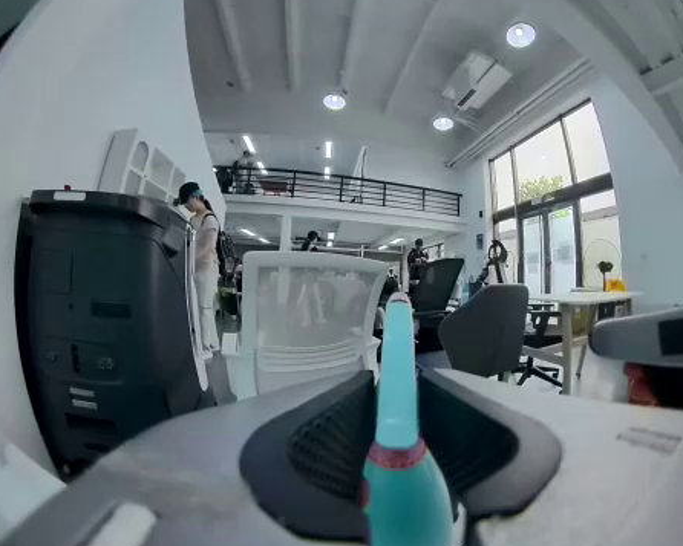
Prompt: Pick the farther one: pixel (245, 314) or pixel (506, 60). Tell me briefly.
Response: Pixel (506, 60), by depth.

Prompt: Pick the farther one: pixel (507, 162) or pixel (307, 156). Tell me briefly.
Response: Pixel (307, 156), by depth.

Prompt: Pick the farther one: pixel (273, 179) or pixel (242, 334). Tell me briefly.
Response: Pixel (273, 179), by depth.

